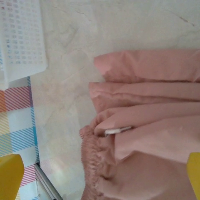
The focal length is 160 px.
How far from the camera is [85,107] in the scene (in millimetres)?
308

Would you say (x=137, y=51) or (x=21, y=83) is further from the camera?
(x=21, y=83)

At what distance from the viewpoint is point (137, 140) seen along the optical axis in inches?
6.28

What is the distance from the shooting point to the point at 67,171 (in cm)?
42.9

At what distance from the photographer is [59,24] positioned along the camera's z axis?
1.114 ft

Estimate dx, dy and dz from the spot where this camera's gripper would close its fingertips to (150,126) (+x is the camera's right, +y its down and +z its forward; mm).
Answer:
(44, -11, 58)

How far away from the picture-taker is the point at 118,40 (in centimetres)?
21.7

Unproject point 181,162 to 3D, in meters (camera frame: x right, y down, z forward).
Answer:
(0.074, 0.056, 0.145)

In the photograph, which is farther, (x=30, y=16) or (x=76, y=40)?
(x=30, y=16)

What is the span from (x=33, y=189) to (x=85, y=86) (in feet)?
2.244

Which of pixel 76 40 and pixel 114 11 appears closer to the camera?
pixel 114 11

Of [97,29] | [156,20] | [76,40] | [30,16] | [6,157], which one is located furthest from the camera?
[30,16]

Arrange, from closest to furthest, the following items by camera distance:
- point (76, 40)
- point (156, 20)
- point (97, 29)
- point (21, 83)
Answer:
point (156, 20) → point (97, 29) → point (76, 40) → point (21, 83)

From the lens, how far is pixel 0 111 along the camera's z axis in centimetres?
60.4

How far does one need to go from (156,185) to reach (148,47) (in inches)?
5.71

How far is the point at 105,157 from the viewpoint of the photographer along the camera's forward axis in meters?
0.209

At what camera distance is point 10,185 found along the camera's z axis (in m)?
0.083

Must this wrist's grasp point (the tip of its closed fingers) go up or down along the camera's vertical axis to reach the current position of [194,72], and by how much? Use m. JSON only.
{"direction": "up", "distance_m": 0.059}

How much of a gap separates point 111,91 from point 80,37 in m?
0.135

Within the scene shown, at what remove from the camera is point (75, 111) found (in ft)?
1.124

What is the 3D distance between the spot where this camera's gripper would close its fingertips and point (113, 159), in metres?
0.118

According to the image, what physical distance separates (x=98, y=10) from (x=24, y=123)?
57.2 cm

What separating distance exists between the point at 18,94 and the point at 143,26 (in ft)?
1.909

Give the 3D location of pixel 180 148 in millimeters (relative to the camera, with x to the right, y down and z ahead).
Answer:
(64, 39, 130)

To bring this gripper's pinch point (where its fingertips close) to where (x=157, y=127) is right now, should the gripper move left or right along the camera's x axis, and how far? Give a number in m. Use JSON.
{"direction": "right", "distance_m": 0.048}

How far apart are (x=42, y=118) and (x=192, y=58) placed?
0.481 m

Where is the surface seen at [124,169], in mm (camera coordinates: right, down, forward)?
(29, 83, 195)
